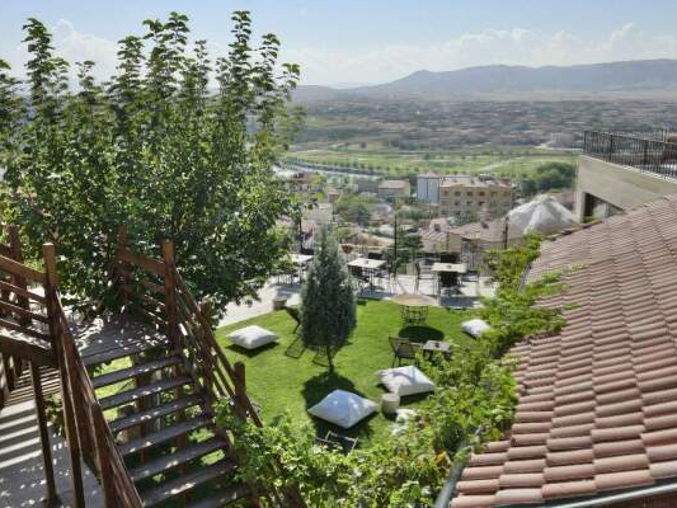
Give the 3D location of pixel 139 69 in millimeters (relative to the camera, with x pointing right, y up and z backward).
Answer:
(-3341, 3094, -9327)

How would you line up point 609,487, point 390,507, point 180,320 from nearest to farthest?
point 609,487 → point 390,507 → point 180,320

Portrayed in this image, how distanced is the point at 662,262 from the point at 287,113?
6388 mm

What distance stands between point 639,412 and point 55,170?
26.5ft

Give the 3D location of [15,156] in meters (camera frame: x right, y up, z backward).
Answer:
(-4.90, 1.47, -8.42)

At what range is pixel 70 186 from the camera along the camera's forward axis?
27.1 ft

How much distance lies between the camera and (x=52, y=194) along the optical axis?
26.8ft

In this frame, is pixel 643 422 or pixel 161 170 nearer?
pixel 643 422

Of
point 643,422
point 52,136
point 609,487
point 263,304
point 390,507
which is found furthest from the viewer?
point 263,304

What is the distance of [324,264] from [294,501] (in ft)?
37.4

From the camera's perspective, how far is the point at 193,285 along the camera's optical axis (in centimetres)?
817

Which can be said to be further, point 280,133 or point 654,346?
point 280,133

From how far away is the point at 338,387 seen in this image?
50.0ft

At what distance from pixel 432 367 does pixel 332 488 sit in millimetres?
1715

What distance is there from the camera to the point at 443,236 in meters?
43.4

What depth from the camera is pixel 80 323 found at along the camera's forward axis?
8.32m

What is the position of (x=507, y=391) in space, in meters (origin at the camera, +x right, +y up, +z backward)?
(1.42, -1.16, -4.76)

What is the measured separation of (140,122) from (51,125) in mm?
1334

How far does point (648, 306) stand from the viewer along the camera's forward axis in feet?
17.6

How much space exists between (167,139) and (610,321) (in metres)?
6.94

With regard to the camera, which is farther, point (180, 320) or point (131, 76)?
point (131, 76)

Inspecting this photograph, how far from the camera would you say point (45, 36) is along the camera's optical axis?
852 cm

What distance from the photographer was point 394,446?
5.18 metres
